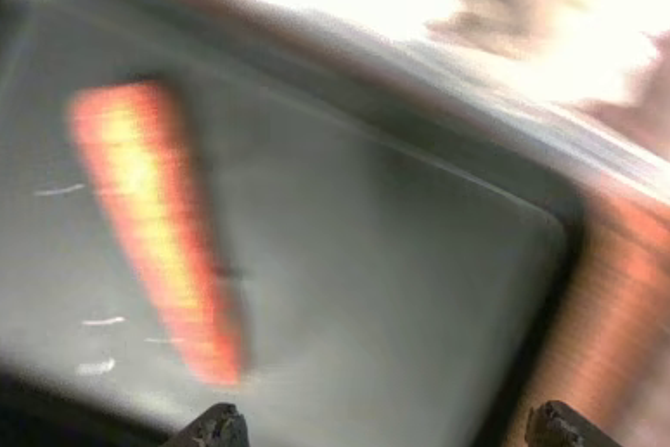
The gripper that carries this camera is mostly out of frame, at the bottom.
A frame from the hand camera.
gripper to the carrot at x=127, y=125 move?? left right up down fwd back
Give it in inches. Roughly is fine.

4 inches to the left; 1 inch up; 5 inches forward

